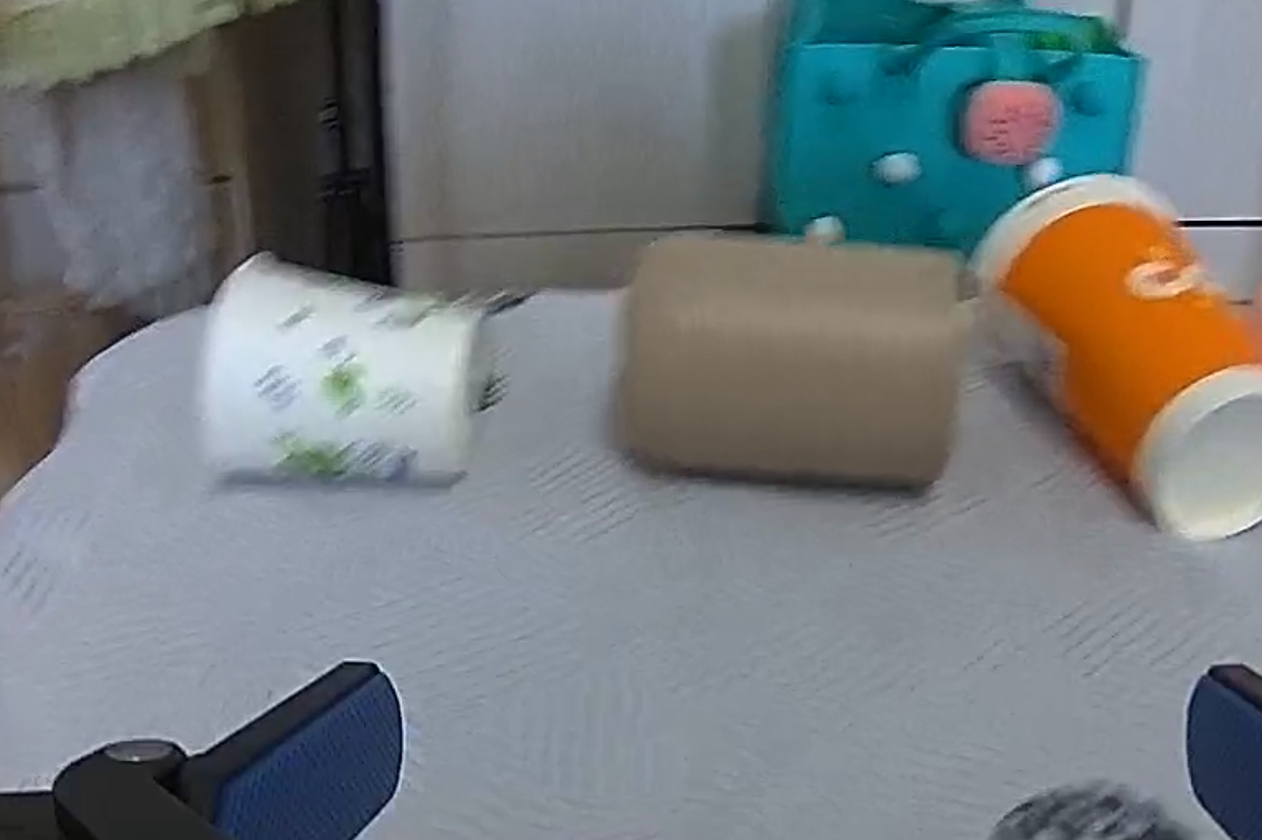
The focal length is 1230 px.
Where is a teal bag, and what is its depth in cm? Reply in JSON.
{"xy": [949, 122], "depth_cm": 91.1}
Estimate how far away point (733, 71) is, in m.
1.056
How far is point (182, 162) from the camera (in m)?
0.987
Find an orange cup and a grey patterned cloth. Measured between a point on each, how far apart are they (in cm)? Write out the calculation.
Orange cup: at (1147, 378), depth ≈ 37.4 cm
Grey patterned cloth: at (768, 658), depth ≈ 31.3 cm
Difference across the image ≈ 13.9 cm
Depth difference = 37.4 - 31.3 = 6.1 cm
Straight-line distance = √(difference across the image² + depth difference²) = √(13.9² + 6.1²) = 15.2 cm
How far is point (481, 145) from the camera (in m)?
1.037
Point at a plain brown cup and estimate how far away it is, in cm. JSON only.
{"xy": [793, 381], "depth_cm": 36.3}
